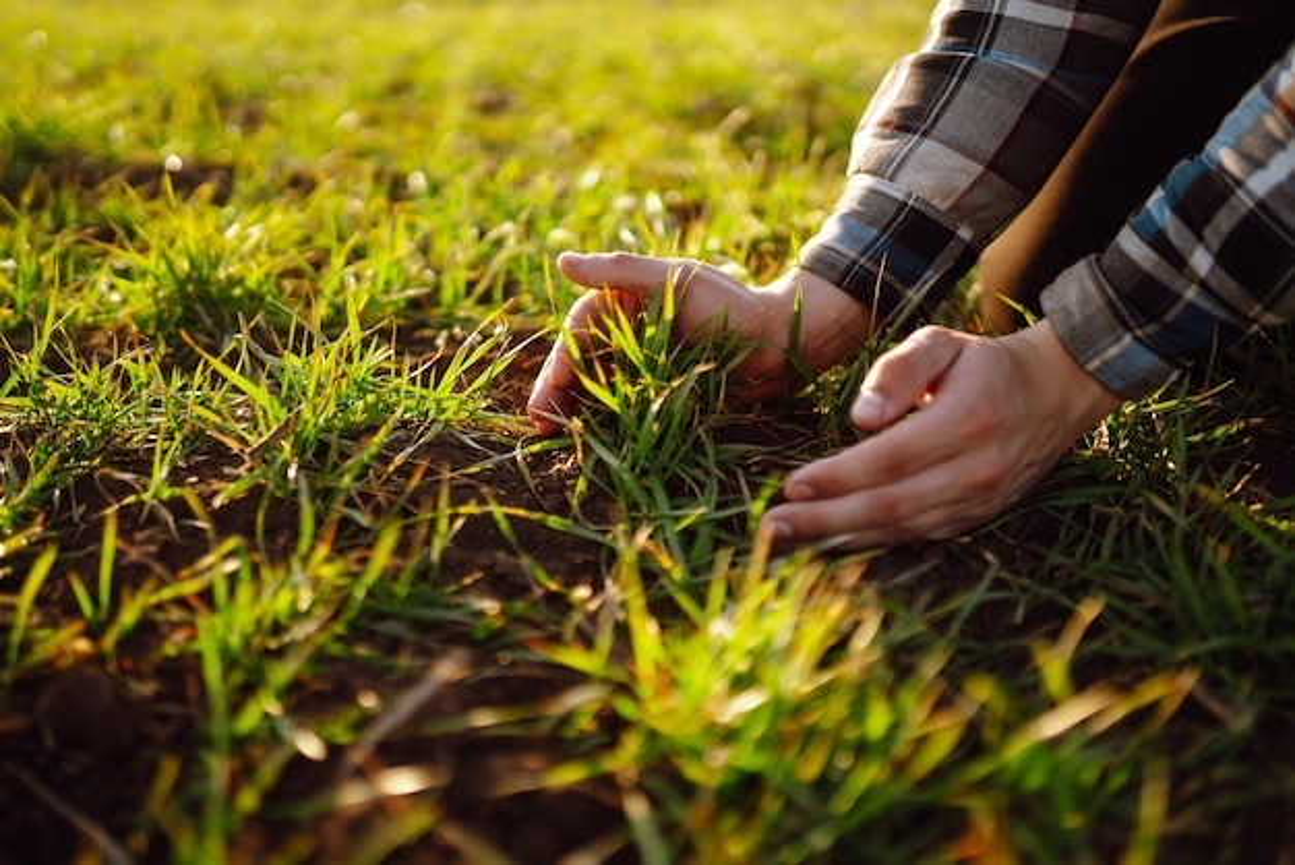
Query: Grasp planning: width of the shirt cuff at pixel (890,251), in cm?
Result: Probably around 9.5cm.
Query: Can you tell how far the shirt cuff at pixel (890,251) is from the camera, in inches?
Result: Roughly 41.3in from the viewpoint.
